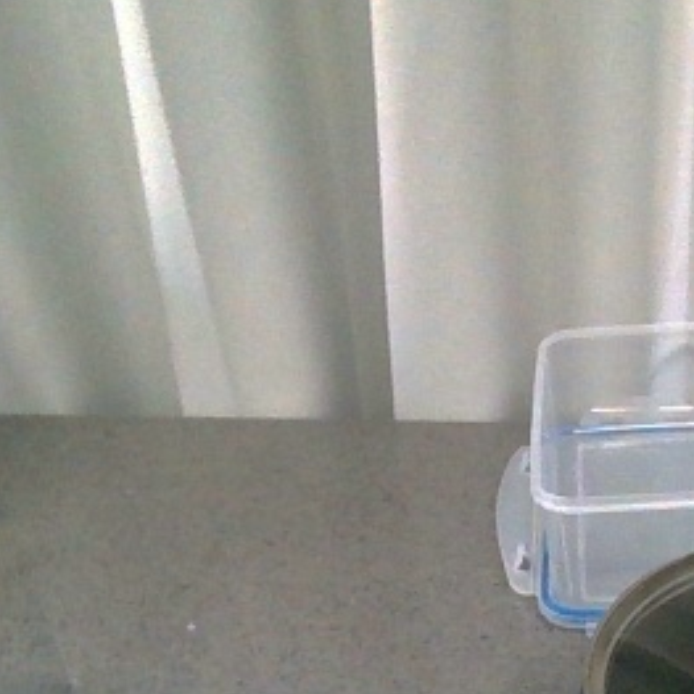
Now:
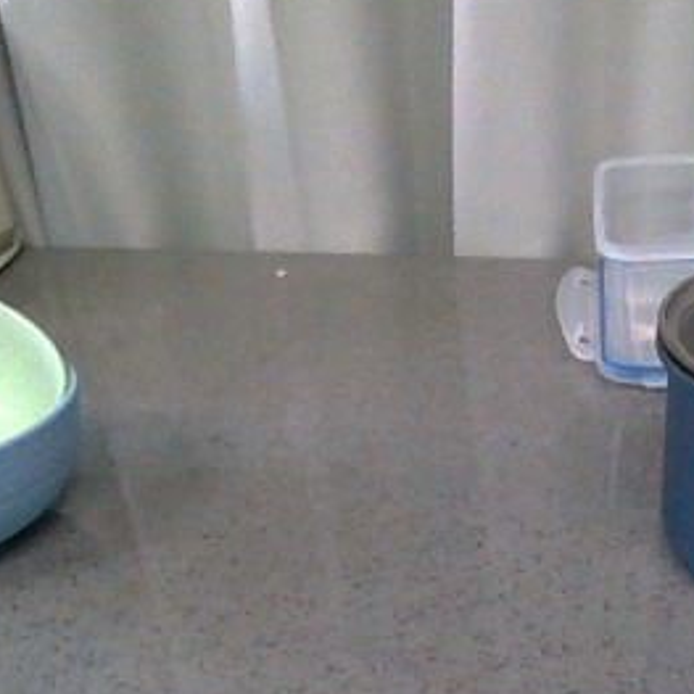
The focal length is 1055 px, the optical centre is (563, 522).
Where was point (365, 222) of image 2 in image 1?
[298, 386]
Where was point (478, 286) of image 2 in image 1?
[418, 468]
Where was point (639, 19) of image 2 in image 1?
[582, 176]
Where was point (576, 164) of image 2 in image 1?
[521, 324]
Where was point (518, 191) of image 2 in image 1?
[460, 353]
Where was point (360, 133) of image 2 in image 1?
[287, 297]
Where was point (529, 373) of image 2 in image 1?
[465, 607]
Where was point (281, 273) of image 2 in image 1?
[207, 453]
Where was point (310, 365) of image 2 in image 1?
[229, 599]
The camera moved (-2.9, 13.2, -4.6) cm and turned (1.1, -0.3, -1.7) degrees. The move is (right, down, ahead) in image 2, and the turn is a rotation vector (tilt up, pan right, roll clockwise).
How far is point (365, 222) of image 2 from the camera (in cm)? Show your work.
In image 1: (298, 386)
Lens distortion: small
Without the rotation = (298, 386) rotated by (-1.1, 0.3, 1.7) degrees = (308, 399)
Shift in y = 399 − 222 = 177 px
Pixels from centre = 399 − 522 = -123 px
Depth = (focal length × move down − pixels from centre × move ahead) / shift = (1055 × 13.2 − (-123) × (-4.6)) / 177 = (13926 − 565.8) / 177 = 13360.2 / 177 = 75.5 cm
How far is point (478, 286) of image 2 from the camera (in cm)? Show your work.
In image 1: (418, 468)
Lens distortion: small
Without the rotation = (418, 468) rotated by (-1.1, 0.3, 1.7) degrees = (425, 484)
Shift in y = 484 − 286 = 198 px
Pixels from centre = 484 − 522 = -38 px
Depth = (focal length × move down − pixels from centre × move ahead) / shift = (1055 × 13.2 − (-38) × (-4.6)) / 198 = (13926 − 174.8) / 198 = 13751.2 / 198 = 69.5 cm
